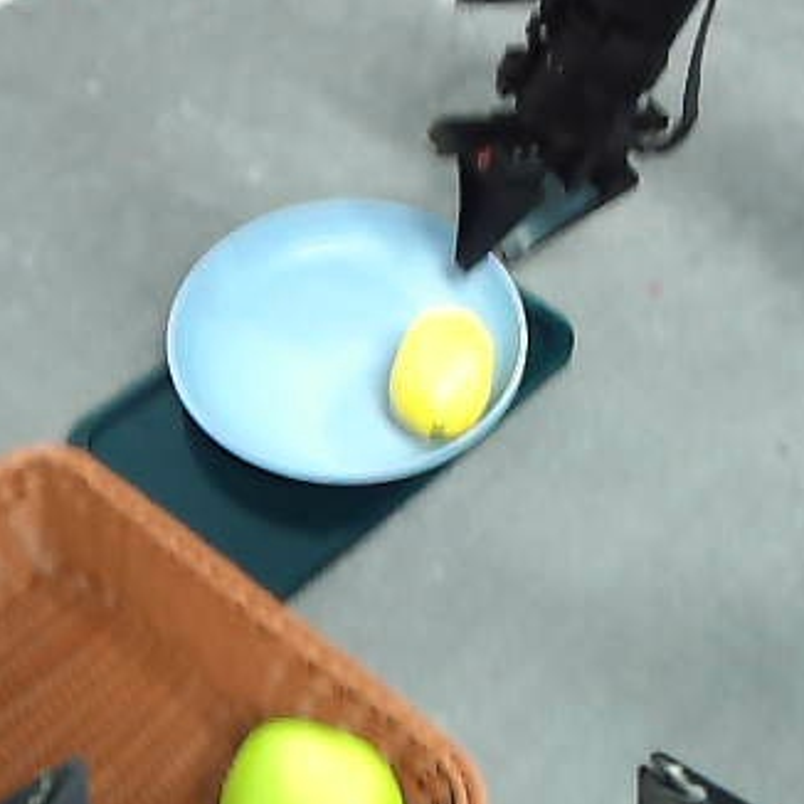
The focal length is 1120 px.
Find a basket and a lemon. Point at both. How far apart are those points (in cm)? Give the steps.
Basket: at (43, 622), depth ≈ 55.7 cm
Lemon: at (442, 368), depth ≈ 58.8 cm
Difference across the image ≈ 24.0 cm
Depth difference = 58.8 − 55.7 = 3.1 cm
Distance = √(difference across the image² + depth difference²) = √(24.0² + 3.1²) = 24.2 cm
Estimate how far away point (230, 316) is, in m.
0.661
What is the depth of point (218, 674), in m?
0.530
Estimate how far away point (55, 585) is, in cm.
56.9
